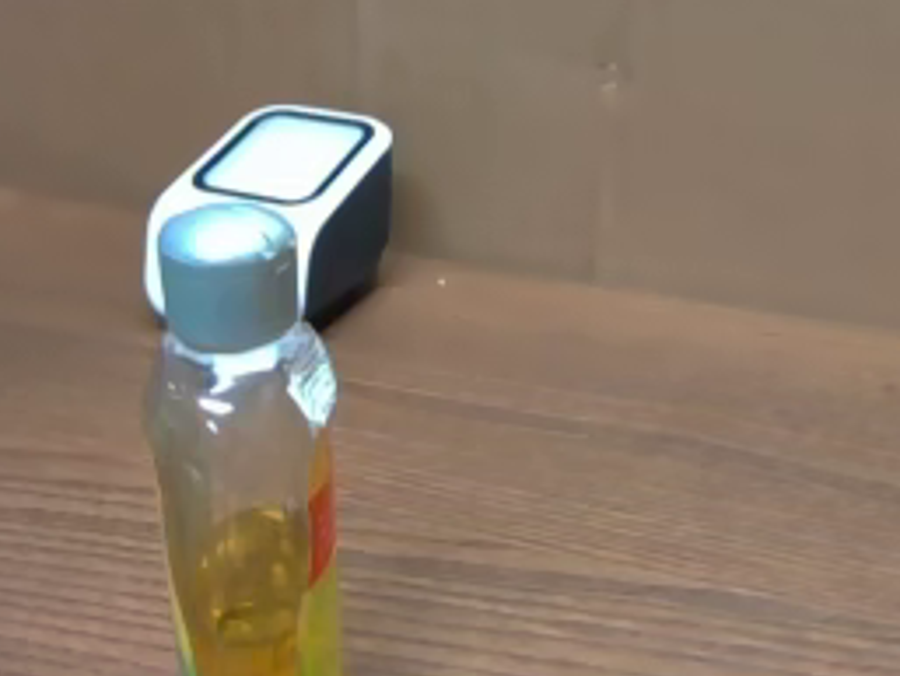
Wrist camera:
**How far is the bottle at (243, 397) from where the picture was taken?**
About 0.260 m.

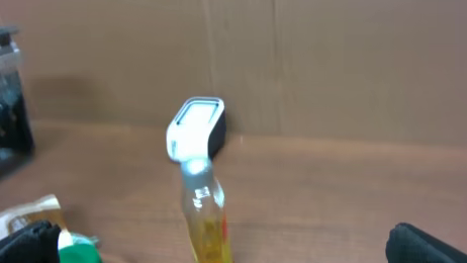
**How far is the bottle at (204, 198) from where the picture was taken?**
About 0.323 m.

